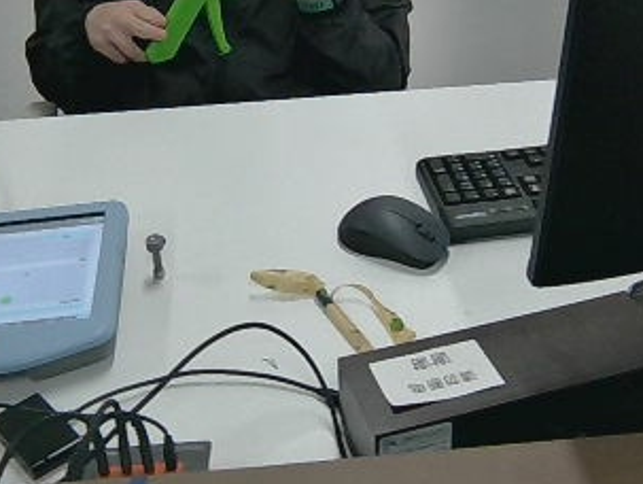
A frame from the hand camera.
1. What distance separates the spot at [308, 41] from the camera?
51.3 in
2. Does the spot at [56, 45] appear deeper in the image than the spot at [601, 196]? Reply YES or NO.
YES
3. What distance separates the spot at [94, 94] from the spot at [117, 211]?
19.7 in
